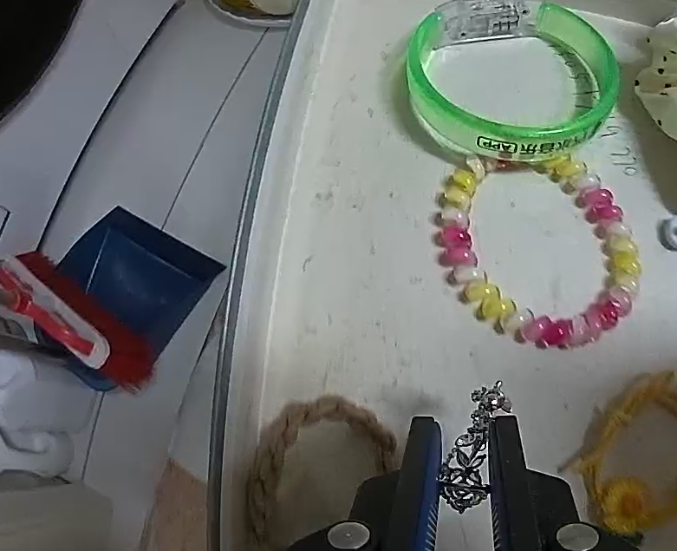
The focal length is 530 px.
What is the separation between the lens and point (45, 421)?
2.197ft

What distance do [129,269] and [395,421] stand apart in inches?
28.93

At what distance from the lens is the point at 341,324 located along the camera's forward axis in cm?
17.1

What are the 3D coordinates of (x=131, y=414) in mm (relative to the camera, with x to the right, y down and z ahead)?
(-326, 203, 761)

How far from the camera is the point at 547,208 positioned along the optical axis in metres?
0.171

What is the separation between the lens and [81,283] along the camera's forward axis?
0.797m

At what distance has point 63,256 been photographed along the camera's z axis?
0.833m

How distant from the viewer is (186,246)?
2.658ft

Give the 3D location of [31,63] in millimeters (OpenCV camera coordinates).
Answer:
(-463, -298, 643)

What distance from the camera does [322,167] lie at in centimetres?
18.7

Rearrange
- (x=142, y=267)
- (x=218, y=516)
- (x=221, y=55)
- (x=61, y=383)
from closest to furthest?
(x=218, y=516) → (x=61, y=383) → (x=142, y=267) → (x=221, y=55)

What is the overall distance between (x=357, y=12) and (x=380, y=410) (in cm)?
15.7

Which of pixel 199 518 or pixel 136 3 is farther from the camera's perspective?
pixel 136 3

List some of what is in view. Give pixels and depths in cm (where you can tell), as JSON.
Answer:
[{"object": "silver filigree chain", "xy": [471, 457]}, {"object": "white tray", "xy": [277, 187], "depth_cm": 17.3}, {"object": "translucent green bangle", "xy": [514, 85]}, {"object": "yellow cord bracelet", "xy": [642, 466]}]

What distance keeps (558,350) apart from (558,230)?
41 mm

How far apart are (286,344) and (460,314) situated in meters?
0.057

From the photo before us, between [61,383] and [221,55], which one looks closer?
[61,383]

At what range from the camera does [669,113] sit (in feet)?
0.514
